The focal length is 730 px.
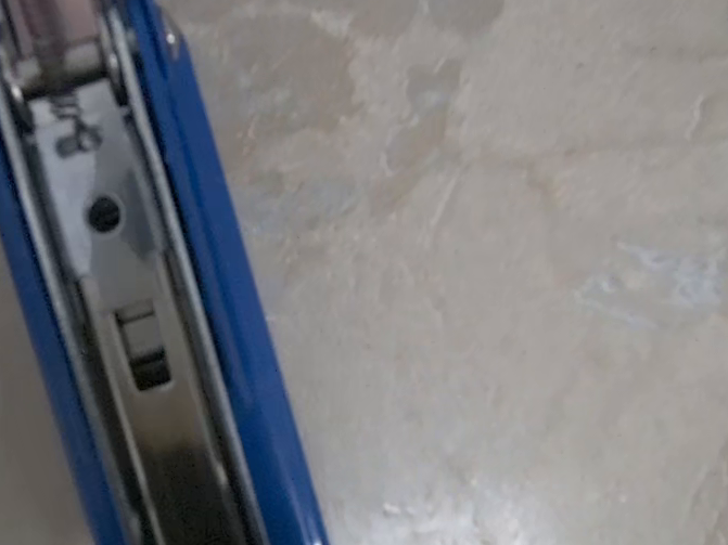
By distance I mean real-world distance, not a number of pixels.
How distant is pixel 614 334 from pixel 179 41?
0.266 feet

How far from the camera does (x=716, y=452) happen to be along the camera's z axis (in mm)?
136

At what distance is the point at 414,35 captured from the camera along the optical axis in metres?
0.113

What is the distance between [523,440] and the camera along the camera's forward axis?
12.6 cm

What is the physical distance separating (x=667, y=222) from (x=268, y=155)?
0.212ft

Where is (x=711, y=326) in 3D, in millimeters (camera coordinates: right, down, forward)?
(54, 9, 132)

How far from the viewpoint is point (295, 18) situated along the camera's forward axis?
10.8 centimetres

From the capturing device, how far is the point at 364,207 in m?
0.114

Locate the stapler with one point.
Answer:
(173, 383)

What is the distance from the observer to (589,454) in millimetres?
129

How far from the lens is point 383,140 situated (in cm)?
11.4

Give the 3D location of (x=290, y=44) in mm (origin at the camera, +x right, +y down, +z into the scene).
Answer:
(-12, -31, 109)

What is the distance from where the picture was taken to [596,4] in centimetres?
12.1
